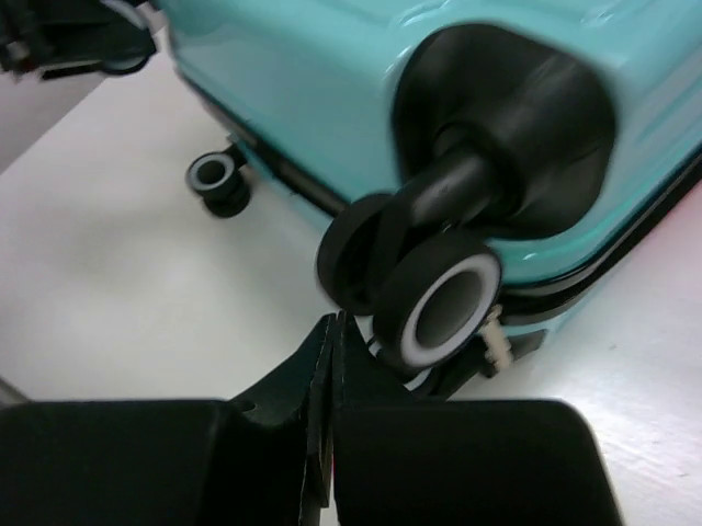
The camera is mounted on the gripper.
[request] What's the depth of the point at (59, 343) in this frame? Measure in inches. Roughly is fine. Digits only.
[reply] 16
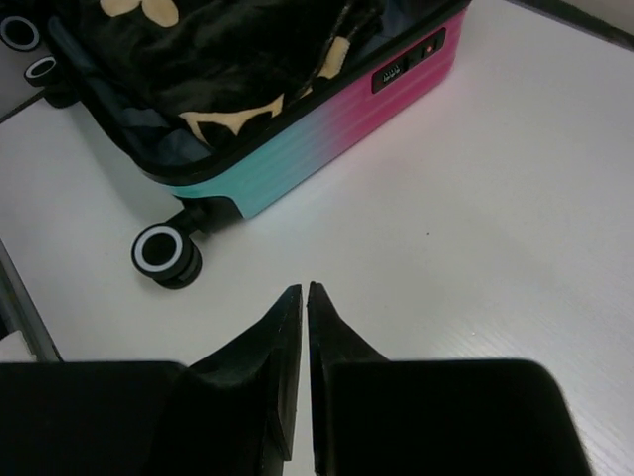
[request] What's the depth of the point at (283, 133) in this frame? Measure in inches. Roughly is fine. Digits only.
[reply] 13
